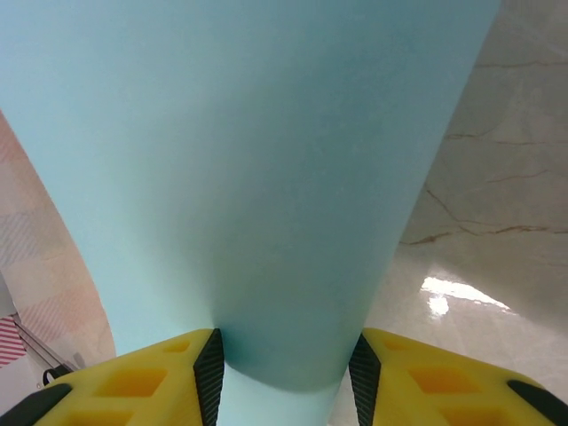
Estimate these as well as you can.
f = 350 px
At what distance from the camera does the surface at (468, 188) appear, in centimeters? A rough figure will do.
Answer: Around 10 cm.
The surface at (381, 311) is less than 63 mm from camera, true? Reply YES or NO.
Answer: NO.
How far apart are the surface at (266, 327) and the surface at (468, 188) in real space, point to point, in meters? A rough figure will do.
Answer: Best guess: 0.07 m.
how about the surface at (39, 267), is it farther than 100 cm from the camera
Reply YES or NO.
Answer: NO.
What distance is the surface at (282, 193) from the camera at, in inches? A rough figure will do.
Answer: Maybe 4 in.
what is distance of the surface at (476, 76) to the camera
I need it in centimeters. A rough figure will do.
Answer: Roughly 9 cm from the viewpoint.
